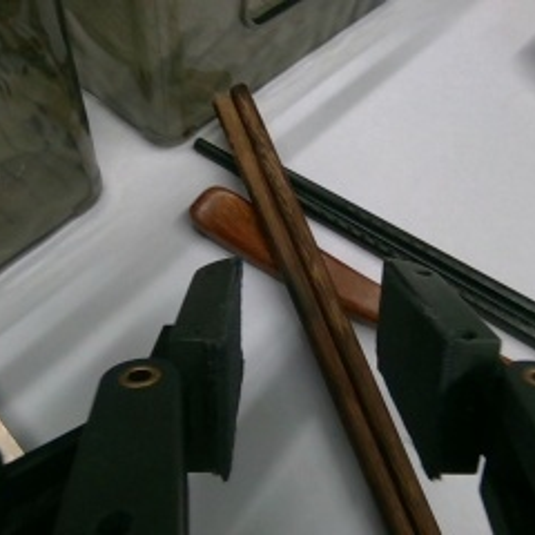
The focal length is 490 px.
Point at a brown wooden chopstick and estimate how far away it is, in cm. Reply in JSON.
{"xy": [366, 420], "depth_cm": 12.4}
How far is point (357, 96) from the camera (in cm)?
19.3
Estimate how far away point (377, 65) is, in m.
0.204
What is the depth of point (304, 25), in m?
0.183
